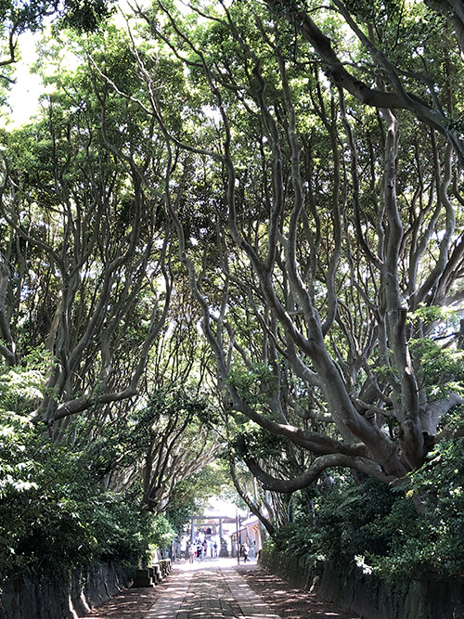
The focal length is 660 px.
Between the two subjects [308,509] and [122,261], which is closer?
[122,261]

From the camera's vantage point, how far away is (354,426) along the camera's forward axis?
394 inches

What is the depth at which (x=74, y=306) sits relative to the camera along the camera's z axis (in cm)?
1724

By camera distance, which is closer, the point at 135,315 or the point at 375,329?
the point at 375,329

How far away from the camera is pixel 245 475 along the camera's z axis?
36318 mm

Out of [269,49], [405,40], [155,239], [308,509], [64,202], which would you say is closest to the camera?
[405,40]

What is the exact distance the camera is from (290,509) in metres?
25.3

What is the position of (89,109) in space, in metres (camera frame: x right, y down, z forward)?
(-2.73, -3.83, 12.58)

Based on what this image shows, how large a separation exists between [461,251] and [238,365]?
1096 cm

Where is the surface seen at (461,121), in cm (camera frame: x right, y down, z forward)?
(225, -184, 646)

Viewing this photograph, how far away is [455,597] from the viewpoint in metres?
7.93

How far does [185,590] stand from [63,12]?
16.9 m

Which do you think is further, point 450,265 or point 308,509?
point 308,509

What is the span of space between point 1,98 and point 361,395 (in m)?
9.51

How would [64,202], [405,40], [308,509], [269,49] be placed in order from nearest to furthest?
[405,40] → [269,49] → [64,202] → [308,509]

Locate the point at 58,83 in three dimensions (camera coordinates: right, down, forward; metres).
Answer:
(-3.40, -4.42, 12.80)

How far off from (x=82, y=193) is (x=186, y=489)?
982 inches

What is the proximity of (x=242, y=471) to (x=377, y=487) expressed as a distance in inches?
963

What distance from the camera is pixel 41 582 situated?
1060 centimetres

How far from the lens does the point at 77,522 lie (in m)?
8.77

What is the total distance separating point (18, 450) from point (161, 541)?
24.1 m

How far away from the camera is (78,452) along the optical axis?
13.2 metres

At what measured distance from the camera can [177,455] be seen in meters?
27.8
